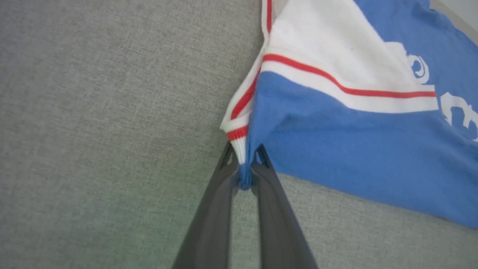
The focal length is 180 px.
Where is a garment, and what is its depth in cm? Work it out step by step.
Position in the image: (352, 129)
Endpoints: (350, 193), (377, 33)
Size in pixels = √((377 − 350)² + (193 − 33)²) = 162 px
Real size ≈ 12.1 cm
Distance = focal length × real size ÷ size in pixels = 180 × 12.1 ÷ 162 = 13.4 cm
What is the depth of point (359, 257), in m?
0.13
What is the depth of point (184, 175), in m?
0.11
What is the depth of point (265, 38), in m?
0.13
